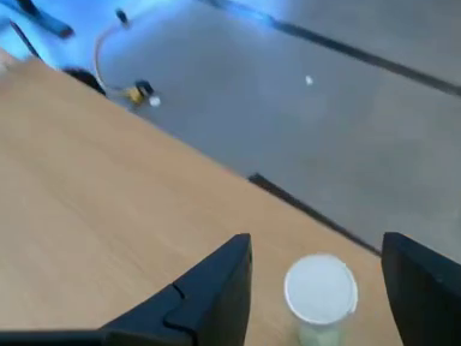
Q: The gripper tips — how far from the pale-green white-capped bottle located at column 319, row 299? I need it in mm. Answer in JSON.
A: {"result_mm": 39}
